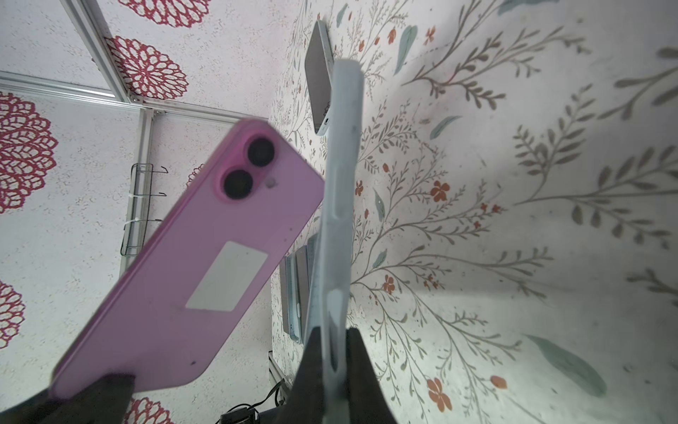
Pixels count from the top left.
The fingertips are 0.086 m off the table.
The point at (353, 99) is 0.085 m above the table.
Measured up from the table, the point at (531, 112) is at 0.000 m.
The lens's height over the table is 0.127 m.
